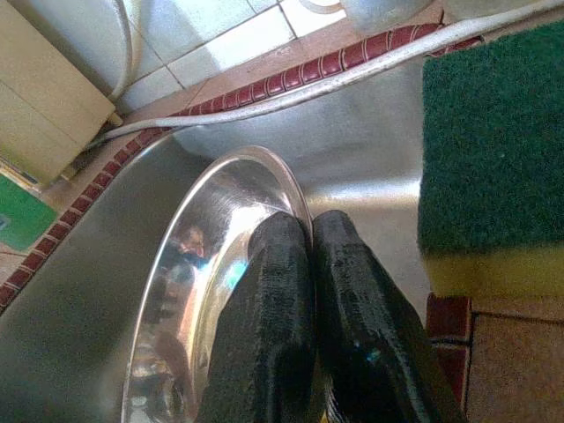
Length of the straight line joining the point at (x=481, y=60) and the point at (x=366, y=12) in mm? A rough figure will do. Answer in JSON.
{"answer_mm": 142}

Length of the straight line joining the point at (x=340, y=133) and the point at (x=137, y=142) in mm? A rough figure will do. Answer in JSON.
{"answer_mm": 264}

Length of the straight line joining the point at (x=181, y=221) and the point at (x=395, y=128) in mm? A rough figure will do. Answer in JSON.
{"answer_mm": 167}

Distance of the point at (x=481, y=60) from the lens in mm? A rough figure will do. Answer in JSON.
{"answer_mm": 131}

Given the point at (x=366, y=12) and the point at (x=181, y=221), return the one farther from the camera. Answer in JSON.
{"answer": "point at (x=366, y=12)"}

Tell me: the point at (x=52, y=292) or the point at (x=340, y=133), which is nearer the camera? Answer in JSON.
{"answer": "point at (x=340, y=133)"}

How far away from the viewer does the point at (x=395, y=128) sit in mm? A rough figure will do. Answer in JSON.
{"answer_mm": 263}

